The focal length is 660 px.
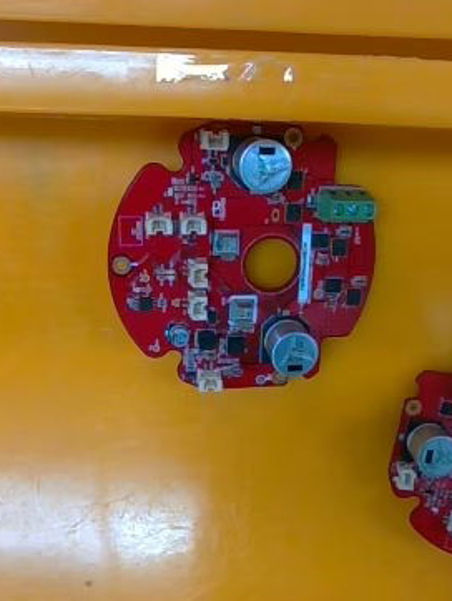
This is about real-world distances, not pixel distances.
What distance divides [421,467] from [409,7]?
152mm

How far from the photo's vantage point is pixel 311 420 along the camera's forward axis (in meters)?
0.249

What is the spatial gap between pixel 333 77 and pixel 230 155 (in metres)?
0.063

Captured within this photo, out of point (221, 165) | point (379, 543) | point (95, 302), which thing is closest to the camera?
point (221, 165)

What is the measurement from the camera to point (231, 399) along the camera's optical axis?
24.6cm

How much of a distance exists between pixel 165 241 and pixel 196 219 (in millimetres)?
13

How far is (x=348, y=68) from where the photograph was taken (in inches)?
5.93

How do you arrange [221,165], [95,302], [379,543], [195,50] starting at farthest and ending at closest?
[379,543], [95,302], [221,165], [195,50]

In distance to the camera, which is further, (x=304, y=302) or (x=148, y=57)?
(x=304, y=302)

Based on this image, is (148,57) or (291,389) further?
(291,389)

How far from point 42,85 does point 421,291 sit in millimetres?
145

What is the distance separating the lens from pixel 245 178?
0.202 m

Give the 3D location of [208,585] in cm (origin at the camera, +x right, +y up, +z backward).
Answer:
(-0.7, -12.2, -27.4)

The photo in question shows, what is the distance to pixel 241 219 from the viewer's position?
8.55 inches

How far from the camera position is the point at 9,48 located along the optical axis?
5.95 inches

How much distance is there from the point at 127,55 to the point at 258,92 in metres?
0.031

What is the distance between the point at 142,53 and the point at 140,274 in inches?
3.31

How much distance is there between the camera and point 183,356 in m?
0.229

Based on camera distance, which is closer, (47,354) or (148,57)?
(148,57)

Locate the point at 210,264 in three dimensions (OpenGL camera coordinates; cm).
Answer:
(-0.5, 1.2, -22.0)

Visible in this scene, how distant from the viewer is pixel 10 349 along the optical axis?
24.1 cm

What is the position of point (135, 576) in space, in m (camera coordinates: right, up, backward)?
(-0.038, -0.117, -0.273)

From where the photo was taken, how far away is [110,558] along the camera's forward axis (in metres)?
0.270
